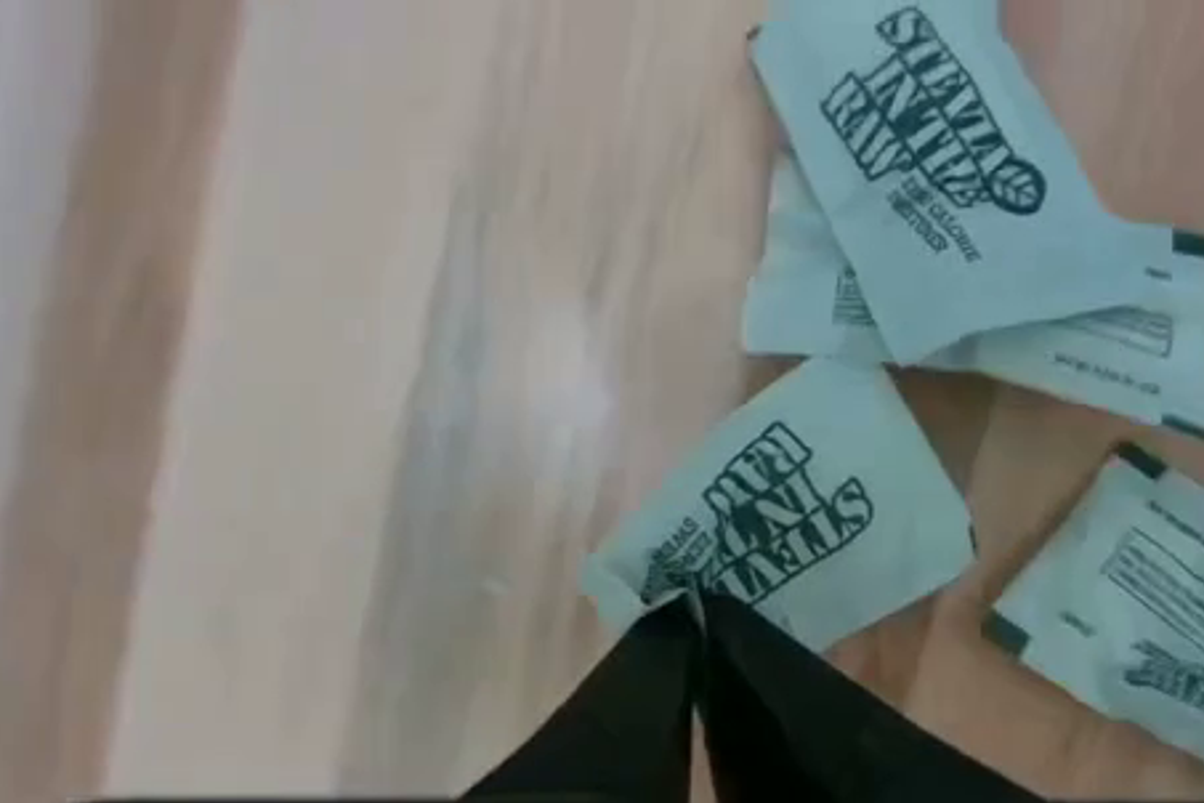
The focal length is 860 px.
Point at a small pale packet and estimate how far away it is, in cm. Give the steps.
Position in the image: (806, 519)
Edge pixels: (707, 439), (833, 642)
Size in the image = √((833 - 707)² + (642 - 439)²) = 239 px
True size ≈ 3.1 cm
Distance = focal length × true size / size in the image = 860 × 3.1 / 239 = 11.2 cm
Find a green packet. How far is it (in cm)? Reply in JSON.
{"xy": [1165, 610], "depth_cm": 11.4}
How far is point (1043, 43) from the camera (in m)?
0.117
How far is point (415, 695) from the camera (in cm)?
13.7
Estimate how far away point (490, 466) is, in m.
0.133
